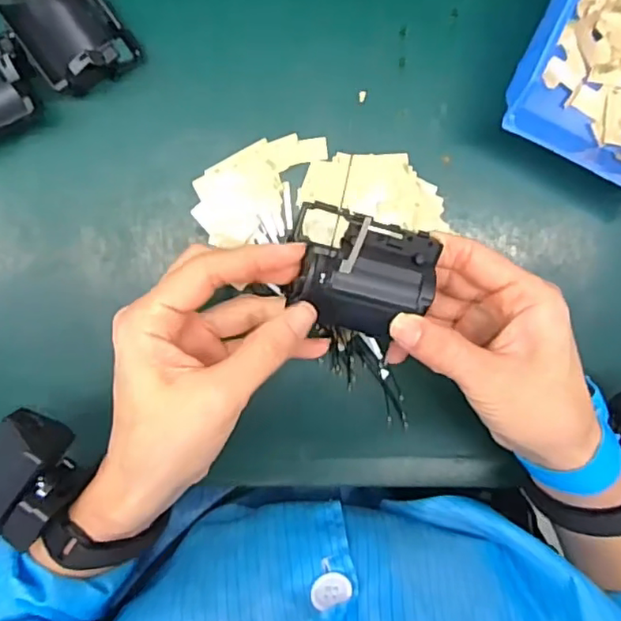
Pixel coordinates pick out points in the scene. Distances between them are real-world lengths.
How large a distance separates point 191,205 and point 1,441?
0.176m

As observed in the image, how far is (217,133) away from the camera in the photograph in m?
0.367

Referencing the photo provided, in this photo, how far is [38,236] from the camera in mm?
357

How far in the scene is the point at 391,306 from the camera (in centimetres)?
27.7

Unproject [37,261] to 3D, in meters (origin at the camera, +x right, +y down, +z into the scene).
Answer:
(-0.169, -0.030, 0.359)

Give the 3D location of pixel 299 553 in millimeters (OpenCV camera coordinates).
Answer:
(-6, 123, 295)

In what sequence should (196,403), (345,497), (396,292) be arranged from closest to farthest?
(196,403) < (396,292) < (345,497)

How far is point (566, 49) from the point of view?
0.367m

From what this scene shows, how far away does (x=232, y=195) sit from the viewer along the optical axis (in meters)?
0.357

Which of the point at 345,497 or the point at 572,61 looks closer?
the point at 572,61

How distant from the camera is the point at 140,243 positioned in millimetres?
363

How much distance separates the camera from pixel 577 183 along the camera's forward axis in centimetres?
38.4

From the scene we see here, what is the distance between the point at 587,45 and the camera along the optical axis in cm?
36.4

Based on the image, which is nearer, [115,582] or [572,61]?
[115,582]

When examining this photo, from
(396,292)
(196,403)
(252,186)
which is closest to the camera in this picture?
(196,403)

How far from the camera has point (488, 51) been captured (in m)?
0.367

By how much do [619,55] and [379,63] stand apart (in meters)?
0.139

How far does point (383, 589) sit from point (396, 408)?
0.418 ft

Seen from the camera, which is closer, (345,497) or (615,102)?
(615,102)

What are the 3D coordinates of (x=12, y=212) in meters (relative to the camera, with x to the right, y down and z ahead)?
(-0.183, -0.060, 0.356)

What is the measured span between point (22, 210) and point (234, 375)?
0.200 metres

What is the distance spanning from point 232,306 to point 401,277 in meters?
0.083

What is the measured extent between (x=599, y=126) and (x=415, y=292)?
0.186 metres
